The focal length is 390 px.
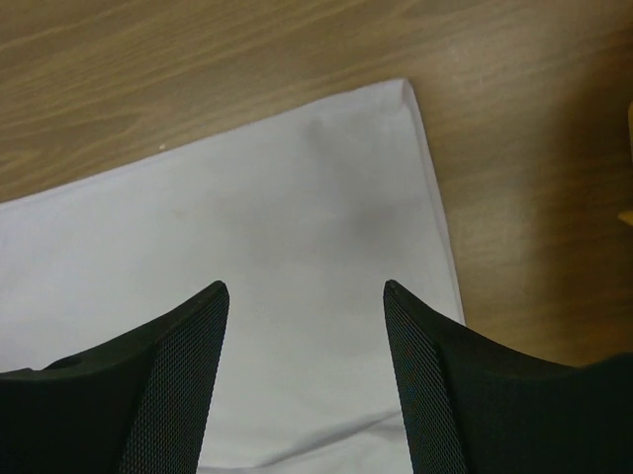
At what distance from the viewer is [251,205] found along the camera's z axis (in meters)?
0.216

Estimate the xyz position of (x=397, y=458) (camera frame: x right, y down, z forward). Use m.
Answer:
(0.051, 0.144, 0.252)

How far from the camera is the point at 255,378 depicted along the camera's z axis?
9.98 inches

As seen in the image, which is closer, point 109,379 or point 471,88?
point 109,379

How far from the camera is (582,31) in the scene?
161 mm

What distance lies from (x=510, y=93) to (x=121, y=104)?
0.656 feet

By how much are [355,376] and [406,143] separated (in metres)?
0.142

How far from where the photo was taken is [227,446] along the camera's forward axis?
0.915 ft

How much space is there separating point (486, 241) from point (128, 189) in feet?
0.664

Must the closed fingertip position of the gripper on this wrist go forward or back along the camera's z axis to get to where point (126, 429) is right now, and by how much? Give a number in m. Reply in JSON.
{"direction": "back", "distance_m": 0.076}

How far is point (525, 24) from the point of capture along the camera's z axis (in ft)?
0.539

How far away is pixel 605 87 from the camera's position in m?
0.166

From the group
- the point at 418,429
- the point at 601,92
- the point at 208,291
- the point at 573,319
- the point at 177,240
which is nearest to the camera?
the point at 418,429

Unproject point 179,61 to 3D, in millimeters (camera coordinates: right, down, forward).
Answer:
(-72, -92, 199)

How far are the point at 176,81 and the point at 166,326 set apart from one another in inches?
5.96

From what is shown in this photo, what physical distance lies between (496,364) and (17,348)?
344 mm

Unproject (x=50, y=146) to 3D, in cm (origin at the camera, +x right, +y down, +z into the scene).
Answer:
(-16.1, -5.5, 23.0)

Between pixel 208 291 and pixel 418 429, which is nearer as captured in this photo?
pixel 418 429

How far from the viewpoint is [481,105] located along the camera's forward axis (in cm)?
17.8

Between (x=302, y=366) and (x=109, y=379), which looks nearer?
(x=109, y=379)

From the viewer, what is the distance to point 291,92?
0.633ft

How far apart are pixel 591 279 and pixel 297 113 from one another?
170 millimetres

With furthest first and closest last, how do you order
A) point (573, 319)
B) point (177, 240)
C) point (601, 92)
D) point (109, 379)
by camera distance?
point (177, 240)
point (573, 319)
point (601, 92)
point (109, 379)

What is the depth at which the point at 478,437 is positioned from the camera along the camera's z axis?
0.207 feet

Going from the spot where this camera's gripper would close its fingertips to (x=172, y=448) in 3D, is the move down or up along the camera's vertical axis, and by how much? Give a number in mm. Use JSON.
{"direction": "down", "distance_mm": 32}

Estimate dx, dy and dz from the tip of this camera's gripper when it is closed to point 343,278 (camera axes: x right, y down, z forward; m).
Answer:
(0.020, 0.003, 0.070)

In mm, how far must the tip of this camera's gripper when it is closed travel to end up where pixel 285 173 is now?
80
